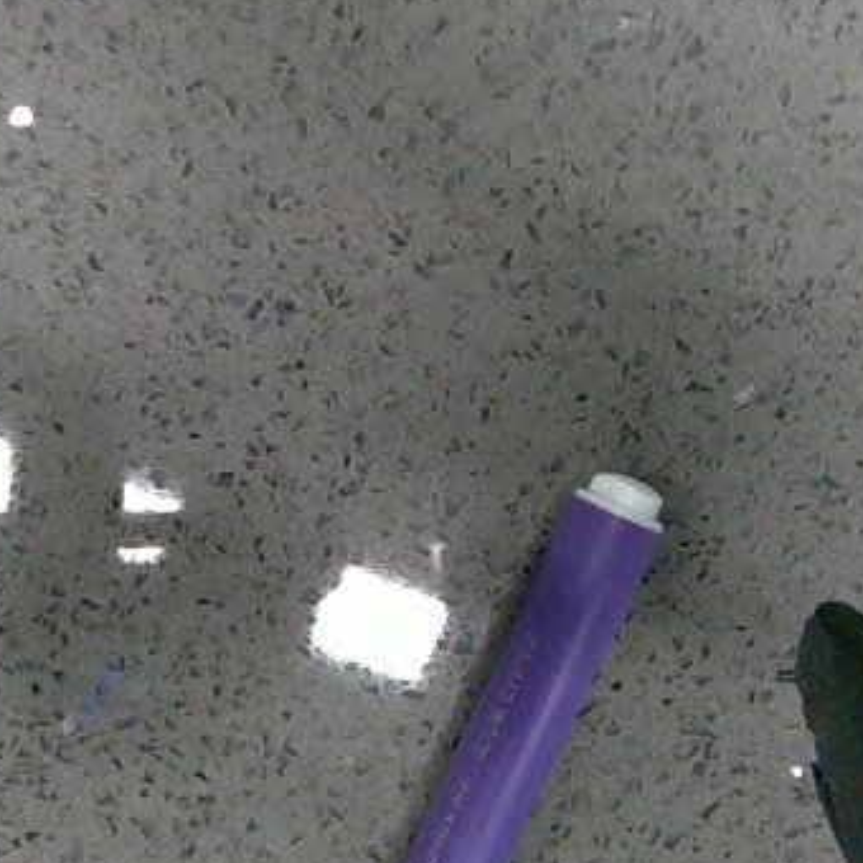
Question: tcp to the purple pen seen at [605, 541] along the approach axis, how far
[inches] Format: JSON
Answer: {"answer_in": 1.9}

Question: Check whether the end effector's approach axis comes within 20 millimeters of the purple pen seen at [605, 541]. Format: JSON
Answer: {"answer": false}

